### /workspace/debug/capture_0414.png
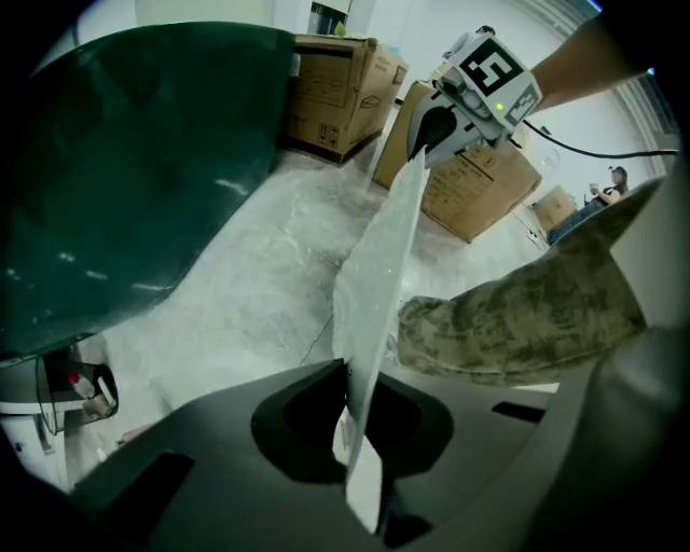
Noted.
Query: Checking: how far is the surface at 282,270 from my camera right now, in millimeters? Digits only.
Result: 475
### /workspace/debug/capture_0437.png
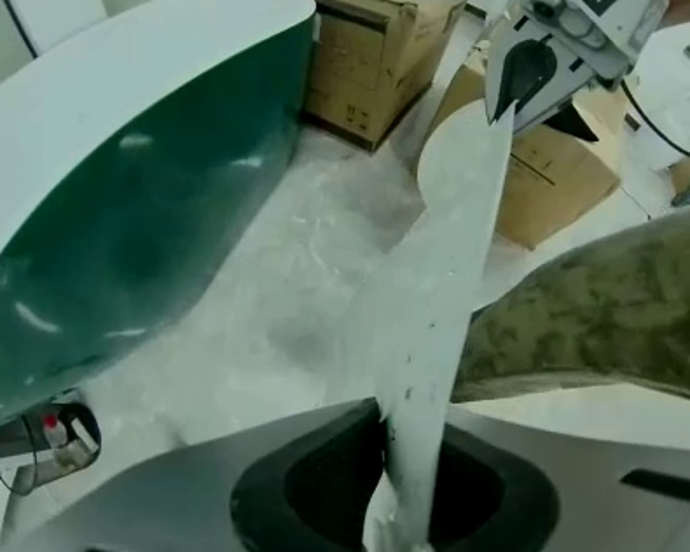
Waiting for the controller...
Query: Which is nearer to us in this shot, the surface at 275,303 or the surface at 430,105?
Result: surface at 275,303
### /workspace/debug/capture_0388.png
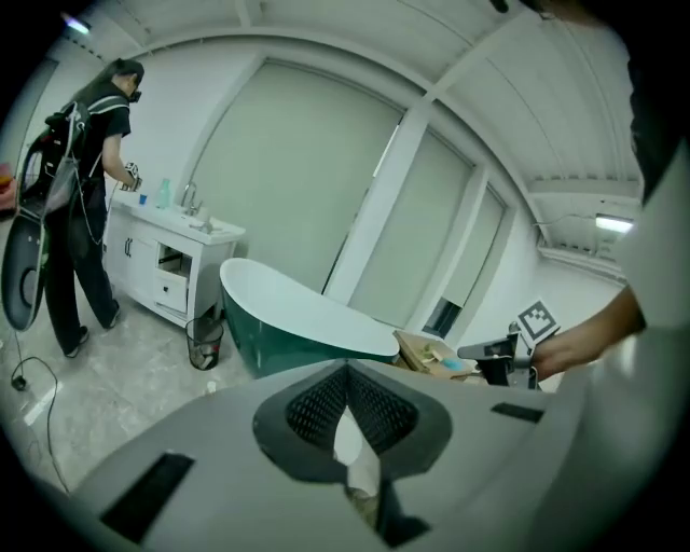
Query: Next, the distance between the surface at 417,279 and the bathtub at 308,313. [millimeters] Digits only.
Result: 1239
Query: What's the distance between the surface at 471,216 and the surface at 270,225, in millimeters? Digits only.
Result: 2057
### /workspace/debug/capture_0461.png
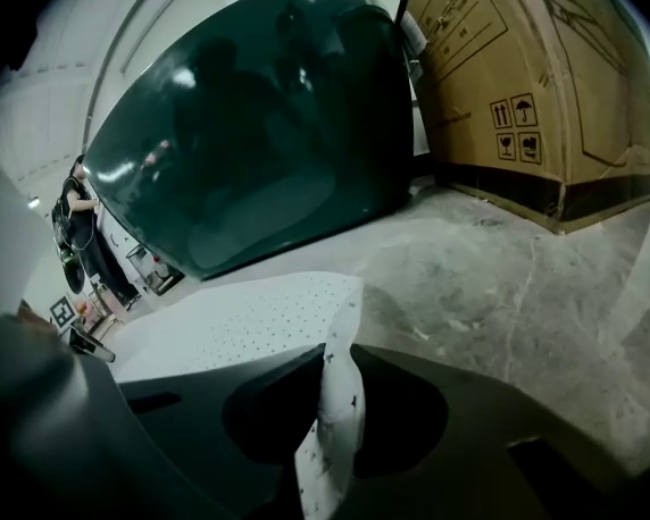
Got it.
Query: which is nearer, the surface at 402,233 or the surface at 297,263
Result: surface at 402,233
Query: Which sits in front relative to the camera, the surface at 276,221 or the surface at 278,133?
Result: surface at 278,133
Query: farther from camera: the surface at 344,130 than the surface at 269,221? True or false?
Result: false
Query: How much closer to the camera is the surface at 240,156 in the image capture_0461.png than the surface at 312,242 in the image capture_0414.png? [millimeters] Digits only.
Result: 239
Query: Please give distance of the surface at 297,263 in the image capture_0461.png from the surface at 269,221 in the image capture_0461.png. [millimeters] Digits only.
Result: 122
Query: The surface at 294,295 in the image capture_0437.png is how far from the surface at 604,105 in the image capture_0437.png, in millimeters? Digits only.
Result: 1274
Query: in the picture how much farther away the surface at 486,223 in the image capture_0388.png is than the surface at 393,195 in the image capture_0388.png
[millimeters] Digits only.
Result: 477
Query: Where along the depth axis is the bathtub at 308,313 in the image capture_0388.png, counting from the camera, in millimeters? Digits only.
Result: 1286
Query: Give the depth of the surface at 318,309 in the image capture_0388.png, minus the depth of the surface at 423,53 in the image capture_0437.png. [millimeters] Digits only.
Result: 643
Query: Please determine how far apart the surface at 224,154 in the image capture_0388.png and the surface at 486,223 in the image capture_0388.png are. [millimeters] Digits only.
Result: 3194
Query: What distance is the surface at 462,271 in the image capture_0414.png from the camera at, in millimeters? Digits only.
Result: 640
